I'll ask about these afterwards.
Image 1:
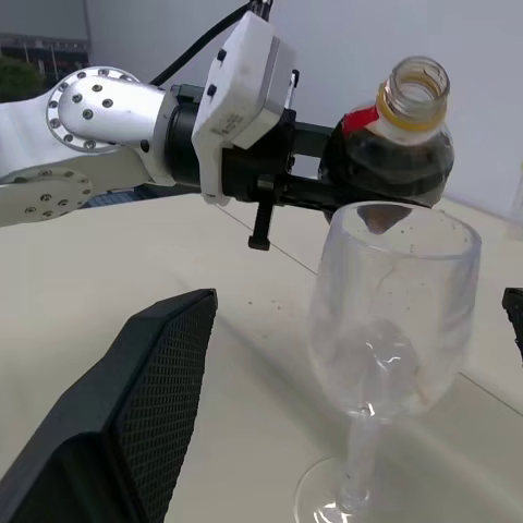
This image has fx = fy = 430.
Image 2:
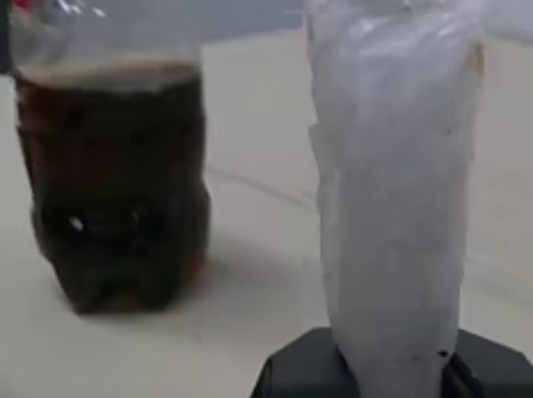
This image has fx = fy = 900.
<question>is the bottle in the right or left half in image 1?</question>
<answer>Right</answer>
